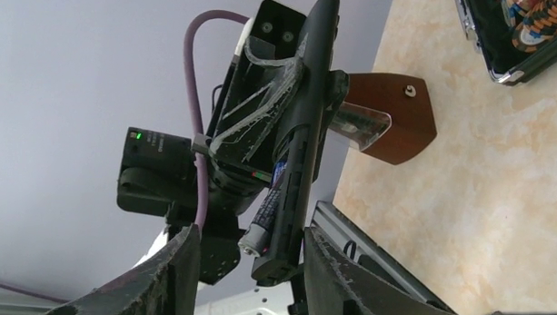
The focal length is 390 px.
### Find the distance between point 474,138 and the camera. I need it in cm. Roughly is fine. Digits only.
47

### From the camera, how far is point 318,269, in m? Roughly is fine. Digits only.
0.11

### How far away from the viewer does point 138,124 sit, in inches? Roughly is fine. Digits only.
27

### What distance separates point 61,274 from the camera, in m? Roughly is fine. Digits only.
0.71

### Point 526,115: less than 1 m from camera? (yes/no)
Yes.

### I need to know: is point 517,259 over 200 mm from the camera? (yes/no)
Yes.

